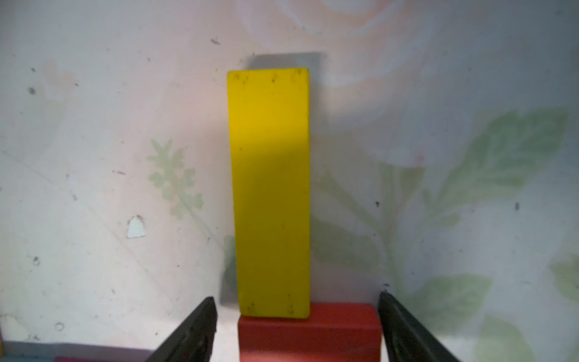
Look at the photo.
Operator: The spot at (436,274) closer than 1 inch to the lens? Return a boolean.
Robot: False
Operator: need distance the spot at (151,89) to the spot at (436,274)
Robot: Approximately 5.9 inches.
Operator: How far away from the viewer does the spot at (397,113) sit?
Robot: Approximately 3.3 inches.
